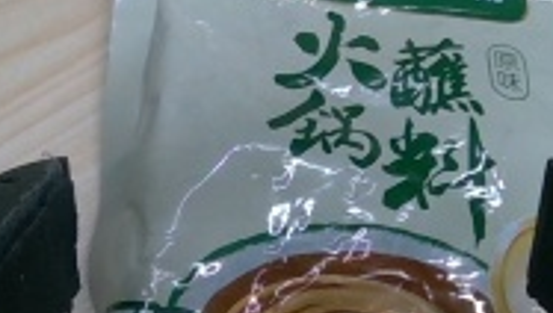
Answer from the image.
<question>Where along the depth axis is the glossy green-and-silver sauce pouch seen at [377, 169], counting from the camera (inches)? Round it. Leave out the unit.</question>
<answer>5</answer>
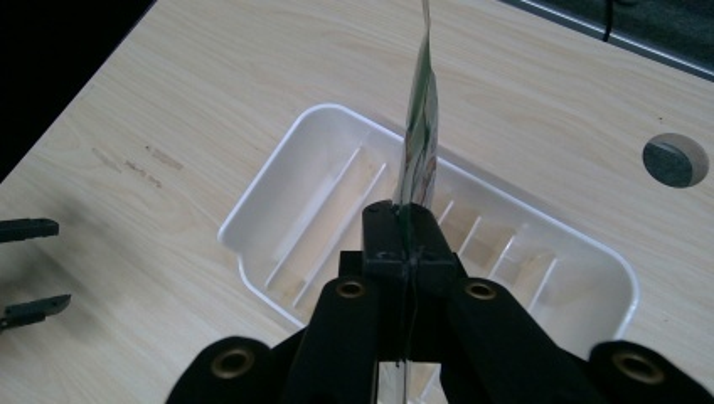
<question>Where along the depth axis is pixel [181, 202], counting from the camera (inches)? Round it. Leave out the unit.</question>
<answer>14</answer>
